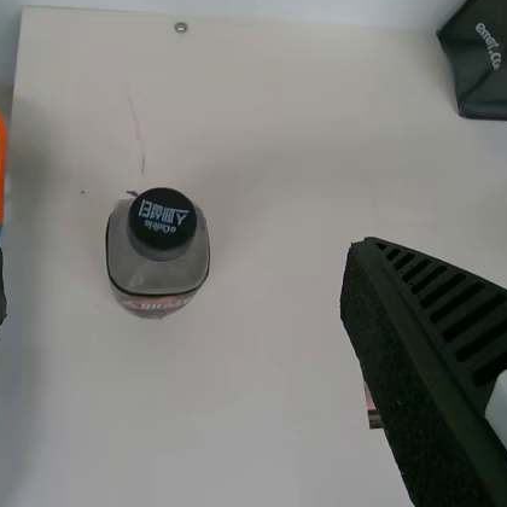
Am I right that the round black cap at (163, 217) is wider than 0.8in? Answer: Yes.
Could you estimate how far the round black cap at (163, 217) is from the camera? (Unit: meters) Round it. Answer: 0.26m.
